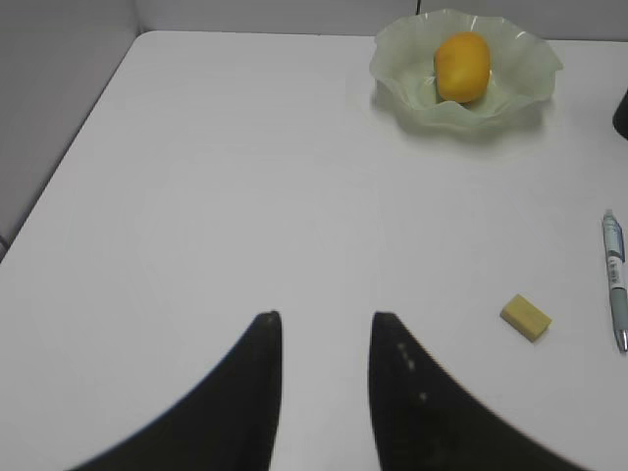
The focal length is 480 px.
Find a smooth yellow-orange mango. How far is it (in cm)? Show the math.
Location: (463, 58)
Endpoints: (436, 67), (490, 67)
Apparent span = 490 - 436 = 54 px
Physical span ≈ 6.0 cm
Depth = focal length · physical span / apparent span = 480 · 6.0 / 54 = 53.3 cm
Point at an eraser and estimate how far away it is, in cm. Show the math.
Location: (520, 313)
Endpoints: (516, 328), (534, 306)
Apparent span = √((534 - 516)² + (328 - 306)²) = 28 px
Physical span ≈ 2.3 cm
Depth = focal length · physical span / apparent span = 480 · 2.3 / 28 = 39.4 cm
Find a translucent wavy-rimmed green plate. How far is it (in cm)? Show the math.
Location: (524, 63)
Endpoints: (371, 62), (554, 73)
Apparent span = √((554 - 371)² + (73 - 62)²) = 183 px
Physical span ≈ 19.9 cm
Depth = focal length · physical span / apparent span = 480 · 19.9 / 183 = 52.2 cm
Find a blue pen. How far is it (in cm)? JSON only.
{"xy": [613, 235], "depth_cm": 43.6}
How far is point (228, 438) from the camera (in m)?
0.068
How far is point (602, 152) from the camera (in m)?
0.520
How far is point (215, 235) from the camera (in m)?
0.452
